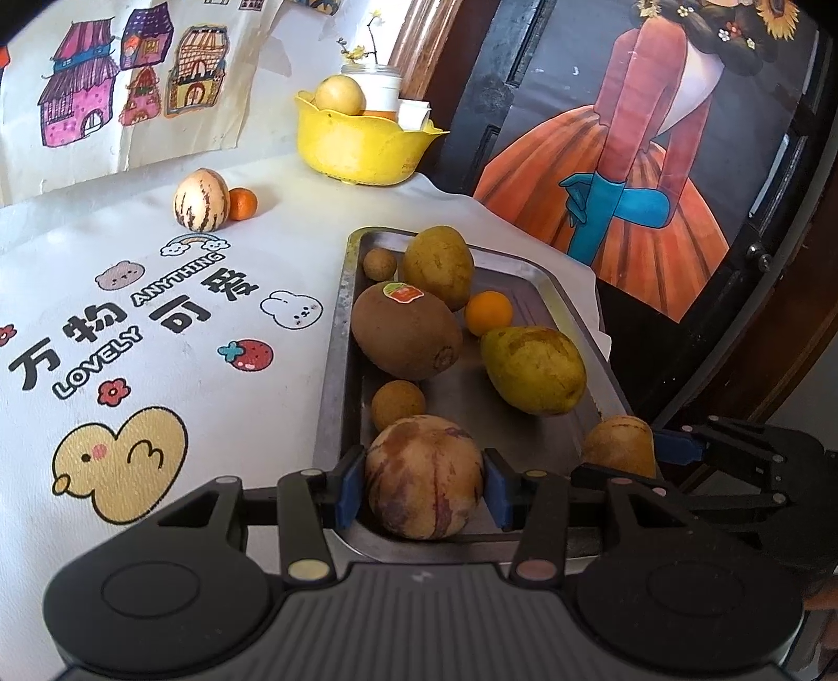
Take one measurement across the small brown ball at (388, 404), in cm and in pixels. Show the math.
Actual size ≈ 2.6 cm
Opposite edges: (370, 412), (421, 391)
Size in the image = √((421 - 370)² + (412 - 391)²) = 55 px
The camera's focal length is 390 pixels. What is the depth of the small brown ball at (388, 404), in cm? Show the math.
Depth = focal length × actual size / size in the image = 390 × 2.6 / 55 = 18.4 cm
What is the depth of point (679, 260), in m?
0.734
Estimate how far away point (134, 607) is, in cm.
3.9
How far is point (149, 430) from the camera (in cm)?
14.2
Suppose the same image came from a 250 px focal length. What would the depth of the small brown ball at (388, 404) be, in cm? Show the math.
Depth = focal length × actual size / size in the image = 250 × 2.6 / 55 = 11.8 cm
